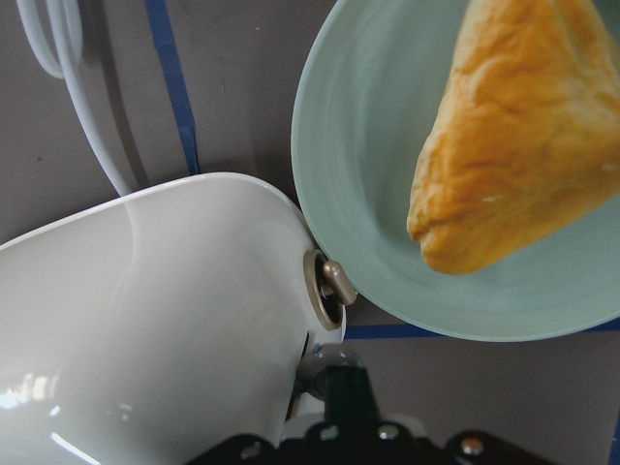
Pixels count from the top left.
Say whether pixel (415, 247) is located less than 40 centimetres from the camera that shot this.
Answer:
Yes.
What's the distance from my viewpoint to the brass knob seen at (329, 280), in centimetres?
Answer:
Roughly 20.7 centimetres from the viewpoint.
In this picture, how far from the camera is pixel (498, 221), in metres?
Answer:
That's 0.192 metres.
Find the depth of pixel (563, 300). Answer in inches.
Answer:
About 9.1 inches.
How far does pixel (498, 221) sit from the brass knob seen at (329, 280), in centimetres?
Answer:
Around 7.8 centimetres.
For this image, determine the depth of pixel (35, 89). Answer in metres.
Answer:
Maybe 0.236 metres.
